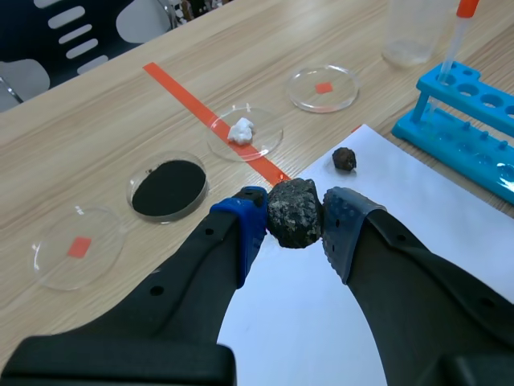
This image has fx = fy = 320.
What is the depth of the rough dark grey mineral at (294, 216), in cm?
13.9
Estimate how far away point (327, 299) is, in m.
0.26
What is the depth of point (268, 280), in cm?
27.2
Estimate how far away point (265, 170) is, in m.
0.34
